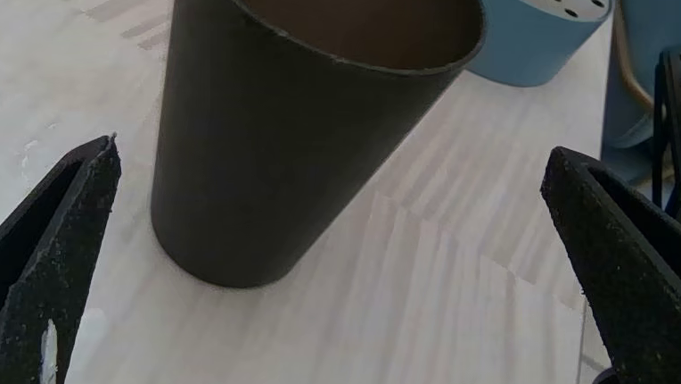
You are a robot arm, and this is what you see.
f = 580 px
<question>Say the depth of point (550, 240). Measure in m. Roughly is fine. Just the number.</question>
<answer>0.29</answer>
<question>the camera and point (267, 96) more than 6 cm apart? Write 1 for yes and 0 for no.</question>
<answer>1</answer>
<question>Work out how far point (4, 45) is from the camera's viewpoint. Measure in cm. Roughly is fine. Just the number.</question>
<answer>25</answer>
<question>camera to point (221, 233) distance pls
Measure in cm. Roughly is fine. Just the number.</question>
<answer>19</answer>
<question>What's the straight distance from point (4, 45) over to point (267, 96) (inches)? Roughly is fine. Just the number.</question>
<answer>7</answer>
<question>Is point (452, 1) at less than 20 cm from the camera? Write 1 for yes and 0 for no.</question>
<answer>1</answer>
